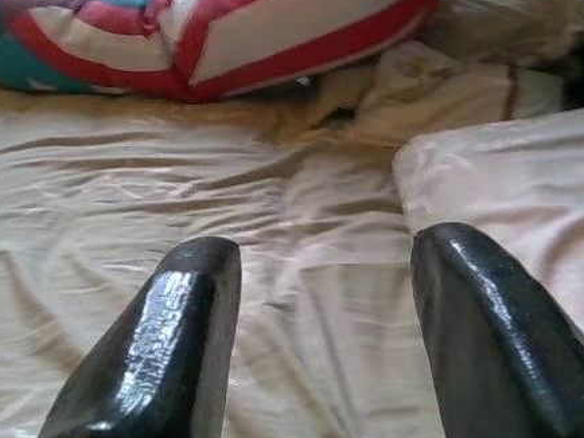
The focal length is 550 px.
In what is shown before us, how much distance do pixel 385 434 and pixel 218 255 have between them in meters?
0.330

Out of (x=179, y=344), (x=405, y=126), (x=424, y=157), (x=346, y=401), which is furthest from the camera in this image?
(x=405, y=126)

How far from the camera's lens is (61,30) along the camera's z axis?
867 mm

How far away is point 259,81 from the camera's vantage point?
2.689ft

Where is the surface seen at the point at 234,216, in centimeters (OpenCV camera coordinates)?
(-6.6, -0.2, 62.2)

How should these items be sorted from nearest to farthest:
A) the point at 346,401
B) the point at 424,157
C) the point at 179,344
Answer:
the point at 179,344 → the point at 346,401 → the point at 424,157

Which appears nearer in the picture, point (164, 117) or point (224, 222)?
point (224, 222)

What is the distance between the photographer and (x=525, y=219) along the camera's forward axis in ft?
1.393

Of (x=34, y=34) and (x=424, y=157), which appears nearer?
(x=424, y=157)

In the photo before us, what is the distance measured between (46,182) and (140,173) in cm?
12.1

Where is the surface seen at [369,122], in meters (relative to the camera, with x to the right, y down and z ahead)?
(0.109, -0.136, 0.765)

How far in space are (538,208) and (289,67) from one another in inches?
17.90

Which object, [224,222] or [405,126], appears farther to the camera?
[405,126]

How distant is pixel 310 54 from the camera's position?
2.457 feet

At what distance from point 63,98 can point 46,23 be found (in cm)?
12.2

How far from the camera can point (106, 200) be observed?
2.157ft

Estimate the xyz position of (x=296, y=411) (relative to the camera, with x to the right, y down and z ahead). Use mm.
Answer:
(3, 138, 383)

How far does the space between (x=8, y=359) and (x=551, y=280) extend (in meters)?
0.428

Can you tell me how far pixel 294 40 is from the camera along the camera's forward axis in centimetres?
74.1

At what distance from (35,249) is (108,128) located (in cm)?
29.2

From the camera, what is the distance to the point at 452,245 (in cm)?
8.8

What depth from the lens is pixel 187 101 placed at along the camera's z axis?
87.9cm

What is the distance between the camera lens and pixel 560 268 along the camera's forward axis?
375mm
